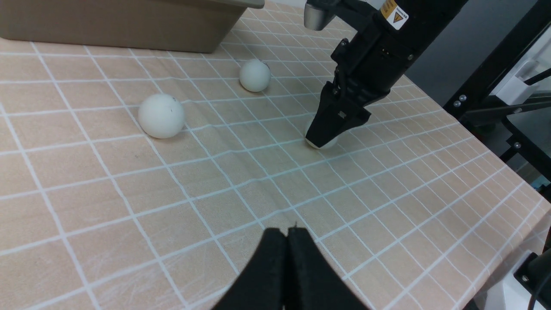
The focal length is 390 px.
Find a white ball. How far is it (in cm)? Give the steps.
Position in the image: (161, 119)
Opposite edges: (138, 116), (184, 116)
Apparent size = 184 - 138 = 46 px
Physical size ≈ 3.8 cm
Distance from the camera = focal length · physical size / apparent size = 390 · 3.8 / 46 = 32.2 cm
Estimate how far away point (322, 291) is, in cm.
8.1
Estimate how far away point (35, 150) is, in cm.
28.0
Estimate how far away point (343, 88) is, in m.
0.353
